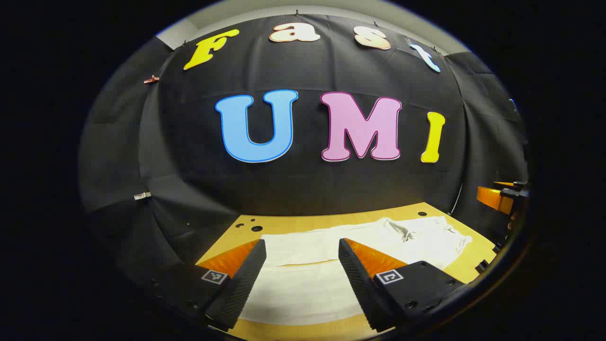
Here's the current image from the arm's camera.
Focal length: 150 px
What's the range from the camera to the wooden table seen at (303, 223)? In m, please. Number only. 0.631
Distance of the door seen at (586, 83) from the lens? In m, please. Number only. No door visible.
closer one? the point at (320, 68) / the point at (194, 180) point at (320, 68)
